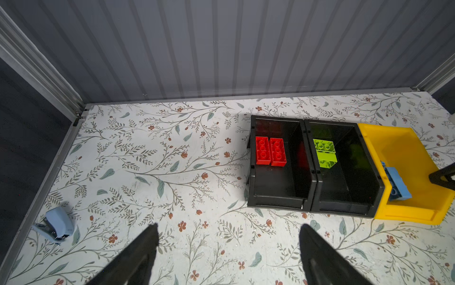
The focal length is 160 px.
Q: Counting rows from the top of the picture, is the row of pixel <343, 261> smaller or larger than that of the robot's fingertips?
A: Larger.
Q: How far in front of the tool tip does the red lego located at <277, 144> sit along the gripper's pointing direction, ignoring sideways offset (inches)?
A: Roughly 11.0 in.
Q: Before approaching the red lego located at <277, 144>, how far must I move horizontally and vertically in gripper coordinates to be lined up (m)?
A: Right: 0.121 m / down: 0.090 m.
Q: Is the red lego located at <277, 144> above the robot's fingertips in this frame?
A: Yes.
